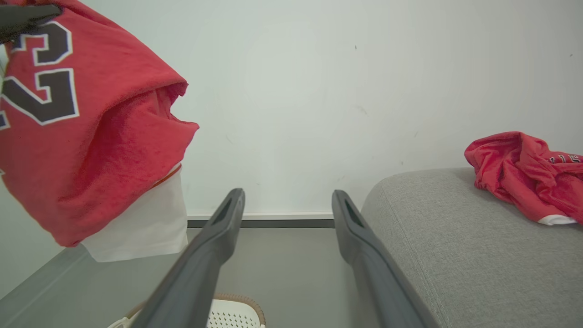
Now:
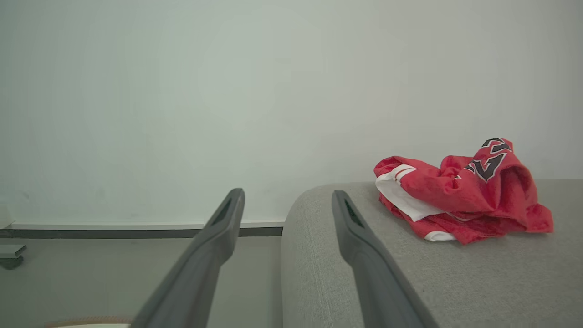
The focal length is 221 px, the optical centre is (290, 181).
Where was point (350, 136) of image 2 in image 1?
[425, 121]
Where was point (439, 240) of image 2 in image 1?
[557, 224]
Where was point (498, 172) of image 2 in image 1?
out of view
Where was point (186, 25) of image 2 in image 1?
[259, 28]
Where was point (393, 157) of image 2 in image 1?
[490, 137]
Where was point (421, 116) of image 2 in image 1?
[509, 94]
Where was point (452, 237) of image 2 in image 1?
[572, 220]
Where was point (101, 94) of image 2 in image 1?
[188, 100]
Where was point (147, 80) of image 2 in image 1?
[226, 84]
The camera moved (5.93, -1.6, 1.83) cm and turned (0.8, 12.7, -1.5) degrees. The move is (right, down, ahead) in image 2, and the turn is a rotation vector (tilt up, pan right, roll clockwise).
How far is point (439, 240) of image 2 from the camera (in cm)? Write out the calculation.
Match in image 1: (557, 224)
Lens distortion: too large to triangulate
Depth ≈ 29.5 cm
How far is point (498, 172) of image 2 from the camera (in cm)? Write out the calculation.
Match in image 1: out of view, so can't triangulate
Depth ≈ 26.5 cm
